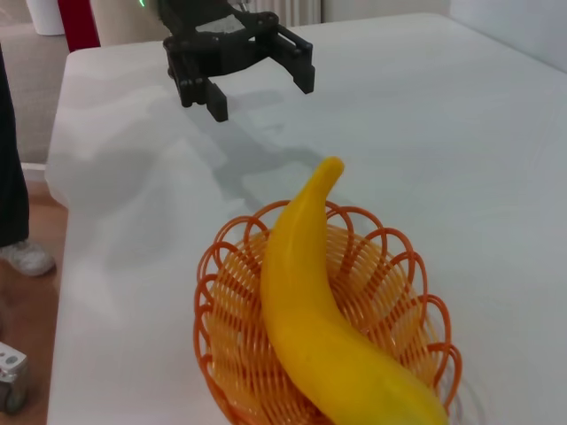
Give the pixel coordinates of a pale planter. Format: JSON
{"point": null}
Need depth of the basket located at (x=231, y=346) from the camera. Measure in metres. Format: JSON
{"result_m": 0.289}
